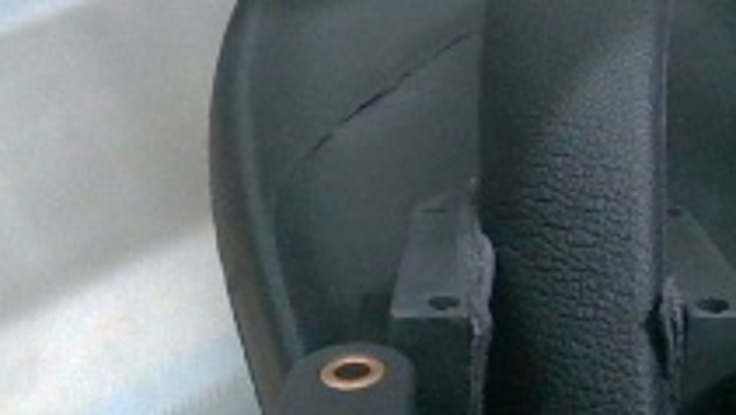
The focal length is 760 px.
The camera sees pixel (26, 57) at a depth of 30 cm.
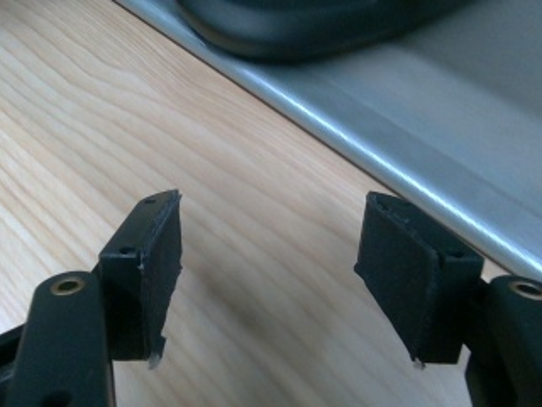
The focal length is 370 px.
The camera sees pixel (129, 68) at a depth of 16 cm.
